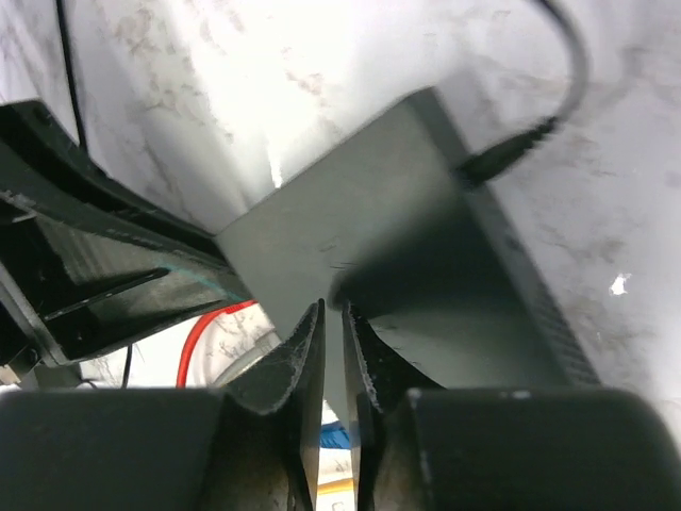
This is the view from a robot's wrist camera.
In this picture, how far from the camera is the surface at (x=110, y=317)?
17 cm
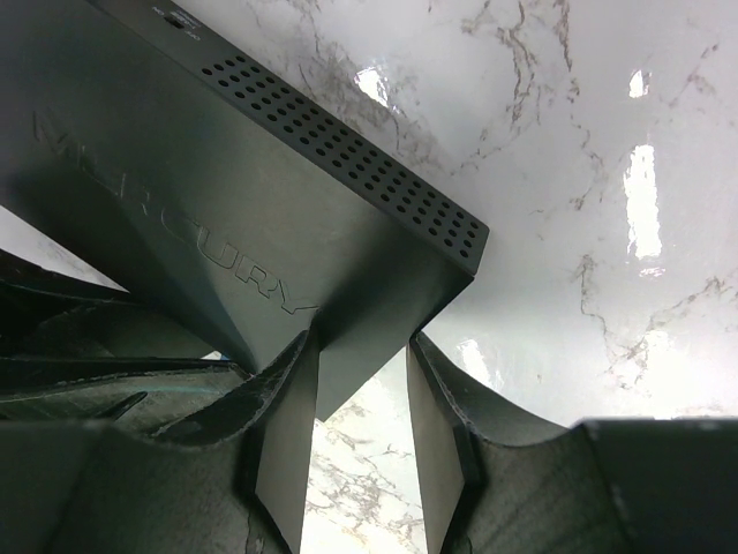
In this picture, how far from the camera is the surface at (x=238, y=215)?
13 cm
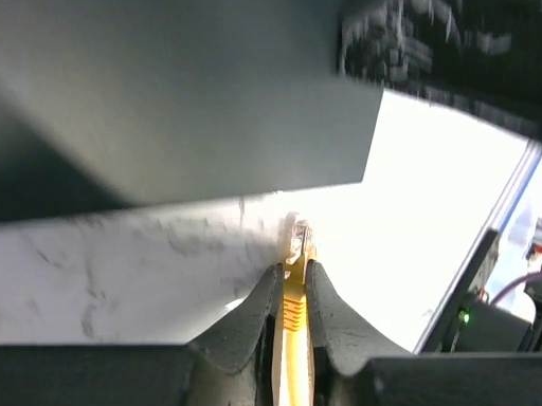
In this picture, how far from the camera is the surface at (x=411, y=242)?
25 cm
